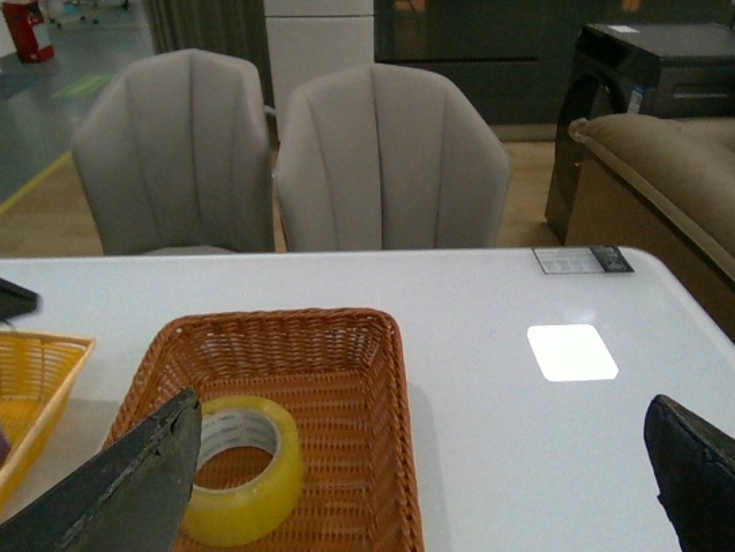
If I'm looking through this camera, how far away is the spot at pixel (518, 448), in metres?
0.507 metres
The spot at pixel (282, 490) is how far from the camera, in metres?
0.413 metres
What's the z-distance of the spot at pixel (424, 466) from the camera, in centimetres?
48.4 centimetres
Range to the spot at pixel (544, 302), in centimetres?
72.8 centimetres
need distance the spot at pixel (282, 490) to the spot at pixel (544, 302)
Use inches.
18.1 inches
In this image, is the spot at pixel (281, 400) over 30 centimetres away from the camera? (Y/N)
Y
